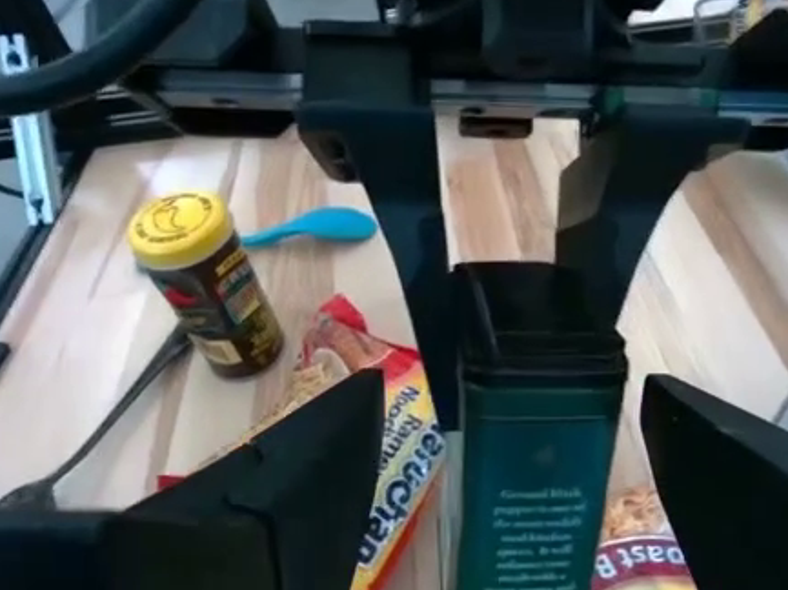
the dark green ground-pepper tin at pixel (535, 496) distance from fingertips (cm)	2.0
